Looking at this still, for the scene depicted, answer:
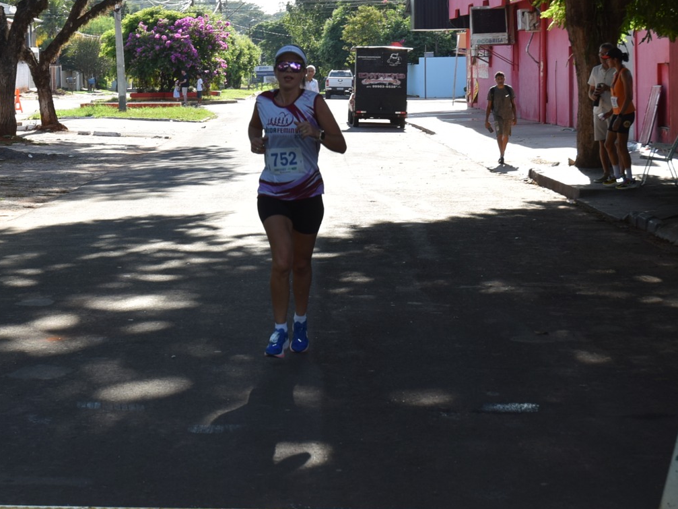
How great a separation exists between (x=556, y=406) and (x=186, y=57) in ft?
179

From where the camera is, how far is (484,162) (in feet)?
80.3

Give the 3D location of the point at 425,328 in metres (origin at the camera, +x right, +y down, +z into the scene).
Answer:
(0.57, 0.49, 8.34)

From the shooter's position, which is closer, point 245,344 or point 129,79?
point 245,344

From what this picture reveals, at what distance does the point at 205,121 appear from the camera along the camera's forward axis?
4422 cm

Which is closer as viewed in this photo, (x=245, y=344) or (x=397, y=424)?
(x=397, y=424)

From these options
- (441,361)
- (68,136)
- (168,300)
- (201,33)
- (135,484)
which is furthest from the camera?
(201,33)

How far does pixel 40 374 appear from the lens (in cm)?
703

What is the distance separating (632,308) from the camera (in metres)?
9.13

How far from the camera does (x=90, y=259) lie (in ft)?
38.0

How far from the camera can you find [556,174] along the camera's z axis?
65.4 feet

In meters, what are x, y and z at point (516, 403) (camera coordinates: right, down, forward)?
(0.89, 0.75, 6.39)

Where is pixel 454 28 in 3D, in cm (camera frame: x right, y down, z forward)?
(489, -952, 5319)

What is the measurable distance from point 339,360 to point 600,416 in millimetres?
1782

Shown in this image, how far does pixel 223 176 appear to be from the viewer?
832 inches

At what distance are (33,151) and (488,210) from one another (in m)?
14.2

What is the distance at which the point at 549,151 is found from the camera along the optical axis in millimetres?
26330

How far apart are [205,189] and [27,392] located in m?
12.3

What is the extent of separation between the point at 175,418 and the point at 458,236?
7.55 m

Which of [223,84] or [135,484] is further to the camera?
[223,84]

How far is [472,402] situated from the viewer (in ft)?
21.0

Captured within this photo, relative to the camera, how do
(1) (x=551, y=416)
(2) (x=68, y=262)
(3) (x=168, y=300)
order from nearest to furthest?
(1) (x=551, y=416) → (3) (x=168, y=300) → (2) (x=68, y=262)

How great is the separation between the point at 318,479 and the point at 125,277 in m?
5.60
